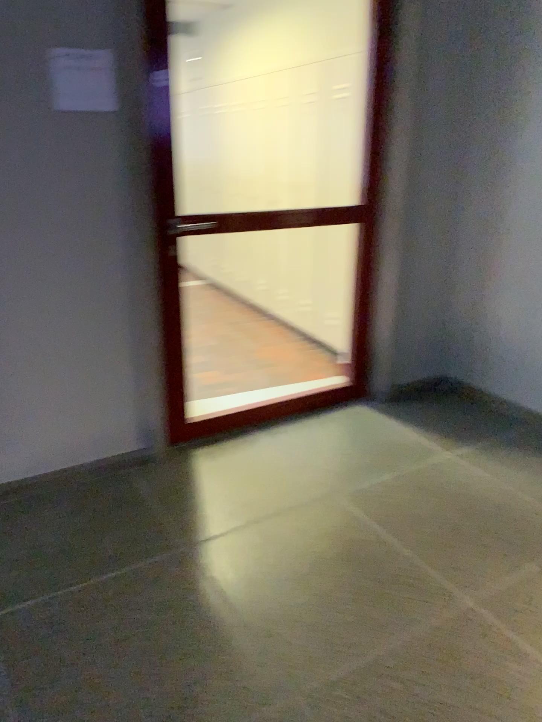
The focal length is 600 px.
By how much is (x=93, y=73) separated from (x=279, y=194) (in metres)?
2.61

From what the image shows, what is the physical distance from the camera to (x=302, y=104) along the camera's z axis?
4137mm

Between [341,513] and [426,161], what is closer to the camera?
[341,513]

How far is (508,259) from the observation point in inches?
125

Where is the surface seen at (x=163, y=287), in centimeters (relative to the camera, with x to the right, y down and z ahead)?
(-45, -28, 252)

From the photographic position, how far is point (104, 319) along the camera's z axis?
2484 mm

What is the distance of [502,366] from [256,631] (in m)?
2.15

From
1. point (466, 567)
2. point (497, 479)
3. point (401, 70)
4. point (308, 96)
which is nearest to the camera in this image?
point (466, 567)

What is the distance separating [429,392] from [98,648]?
7.82ft

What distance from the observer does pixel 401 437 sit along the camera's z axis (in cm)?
303

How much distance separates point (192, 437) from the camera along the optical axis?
9.69ft

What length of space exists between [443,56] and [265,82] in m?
1.97

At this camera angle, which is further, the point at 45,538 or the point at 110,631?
the point at 45,538

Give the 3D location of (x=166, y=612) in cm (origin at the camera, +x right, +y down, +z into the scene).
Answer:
(-32, 81, 187)

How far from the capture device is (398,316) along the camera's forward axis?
329 centimetres

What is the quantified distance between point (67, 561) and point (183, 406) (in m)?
1.07

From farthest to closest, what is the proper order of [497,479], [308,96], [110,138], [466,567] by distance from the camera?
1. [308,96]
2. [497,479]
3. [110,138]
4. [466,567]

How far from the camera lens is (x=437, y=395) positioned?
11.5 ft

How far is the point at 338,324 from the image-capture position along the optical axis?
4109 millimetres

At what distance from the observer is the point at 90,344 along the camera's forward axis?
2486 mm

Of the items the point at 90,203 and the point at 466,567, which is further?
the point at 90,203

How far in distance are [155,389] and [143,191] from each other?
0.85 meters

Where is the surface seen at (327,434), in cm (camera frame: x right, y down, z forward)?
(29, 41, 306)
